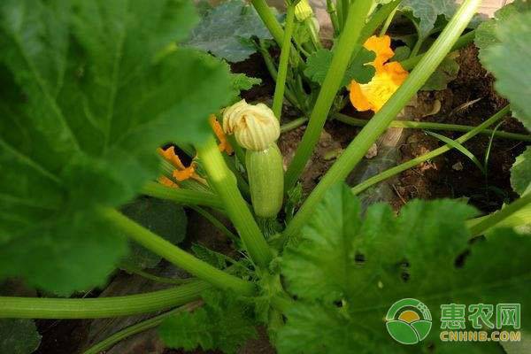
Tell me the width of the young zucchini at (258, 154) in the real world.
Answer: roughly 4.3 cm
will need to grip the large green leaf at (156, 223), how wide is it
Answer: Looks like 10.6 cm.
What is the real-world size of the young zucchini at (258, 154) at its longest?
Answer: About 15.0 cm.
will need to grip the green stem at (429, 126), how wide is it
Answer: About 1.1 cm across.
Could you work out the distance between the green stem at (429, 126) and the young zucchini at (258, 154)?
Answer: The distance is about 31.7 cm.
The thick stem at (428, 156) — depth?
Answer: Somewhere near 116.7 cm.
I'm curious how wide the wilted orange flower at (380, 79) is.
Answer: Best guess: 7.3 cm.
